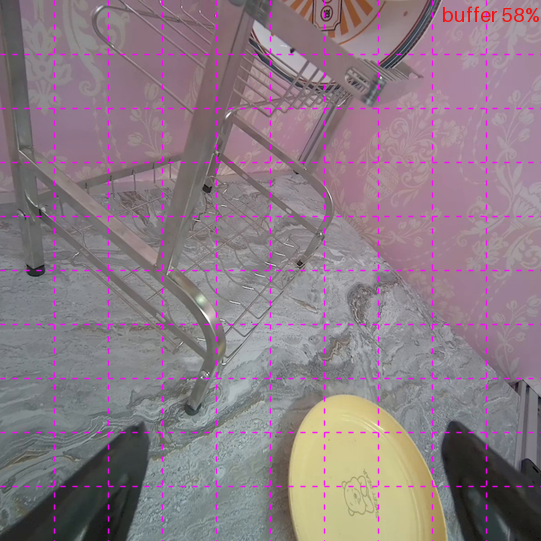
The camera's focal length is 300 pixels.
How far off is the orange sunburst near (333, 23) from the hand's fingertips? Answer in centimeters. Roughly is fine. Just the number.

36

